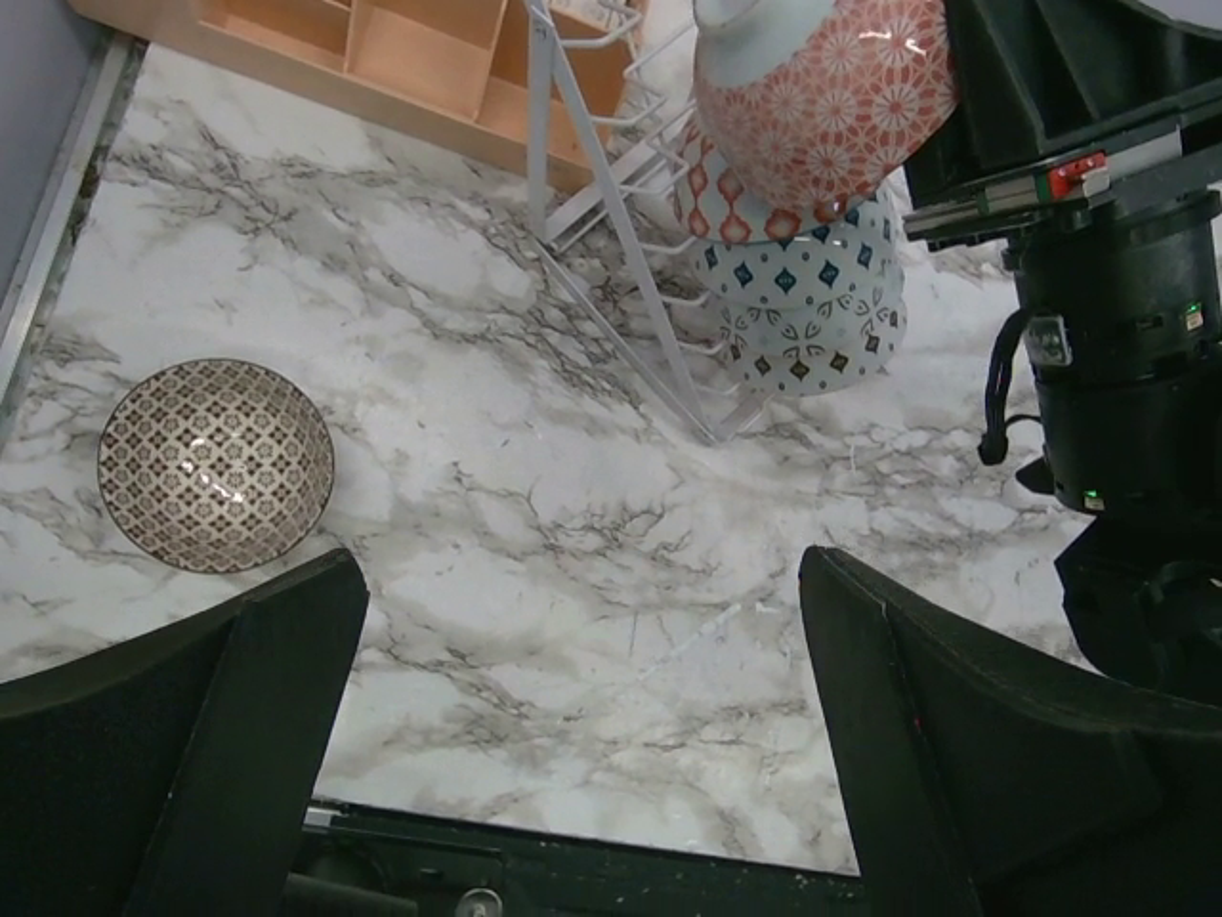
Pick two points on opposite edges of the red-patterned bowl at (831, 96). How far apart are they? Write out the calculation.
True size ≈ 8.8 cm
Edge pixels: (697, 108), (953, 108)
Size in the image = 953 − 697 = 256 px
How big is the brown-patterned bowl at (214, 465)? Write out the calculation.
True size ≈ 11.5 cm
Edge pixels: (216, 360), (216, 574)
Size in the image = 574 − 360 = 214 px
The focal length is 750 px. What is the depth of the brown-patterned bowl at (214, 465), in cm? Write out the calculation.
Depth = focal length × true size / size in the image = 750 × 11.5 / 214 = 40.3 cm
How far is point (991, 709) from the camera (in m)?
0.076
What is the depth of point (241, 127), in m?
0.466
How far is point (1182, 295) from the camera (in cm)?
22.7
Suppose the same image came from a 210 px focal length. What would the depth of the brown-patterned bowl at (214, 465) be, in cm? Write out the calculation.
Depth = focal length × true size / size in the image = 210 × 11.5 / 214 = 11.3 cm
